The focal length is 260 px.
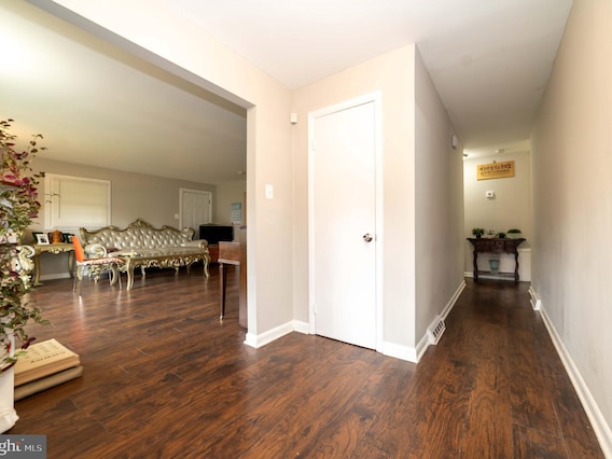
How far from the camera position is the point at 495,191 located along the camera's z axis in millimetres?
4996

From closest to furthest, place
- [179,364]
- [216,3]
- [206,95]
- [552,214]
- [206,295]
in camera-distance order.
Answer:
[216,3] → [179,364] → [552,214] → [206,95] → [206,295]

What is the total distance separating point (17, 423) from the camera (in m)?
1.38

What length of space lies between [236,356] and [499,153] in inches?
223

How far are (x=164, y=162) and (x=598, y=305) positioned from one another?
21.5ft

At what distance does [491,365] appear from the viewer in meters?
1.82

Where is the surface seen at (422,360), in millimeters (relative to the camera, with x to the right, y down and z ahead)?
(888, 989, 1937)

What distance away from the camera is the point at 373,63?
2.12 metres

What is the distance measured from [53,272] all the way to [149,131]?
4.00 meters

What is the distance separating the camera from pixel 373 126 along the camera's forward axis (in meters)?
2.11

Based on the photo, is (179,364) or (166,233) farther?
(166,233)

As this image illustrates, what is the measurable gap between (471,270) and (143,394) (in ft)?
18.4

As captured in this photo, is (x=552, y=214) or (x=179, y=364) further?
(x=552, y=214)

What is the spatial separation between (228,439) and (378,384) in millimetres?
928

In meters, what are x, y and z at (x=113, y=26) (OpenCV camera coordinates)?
(-1.02, -1.08, 1.44)

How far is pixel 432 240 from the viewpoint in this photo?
2468 mm

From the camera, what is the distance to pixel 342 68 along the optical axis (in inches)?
89.4

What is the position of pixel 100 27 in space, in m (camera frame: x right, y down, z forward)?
(-1.06, -1.05, 1.40)

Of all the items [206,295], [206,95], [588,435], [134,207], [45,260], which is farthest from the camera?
[134,207]

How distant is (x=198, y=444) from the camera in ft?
3.99

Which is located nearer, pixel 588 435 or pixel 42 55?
pixel 588 435

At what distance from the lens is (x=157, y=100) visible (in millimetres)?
2968

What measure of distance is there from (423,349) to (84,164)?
7219mm
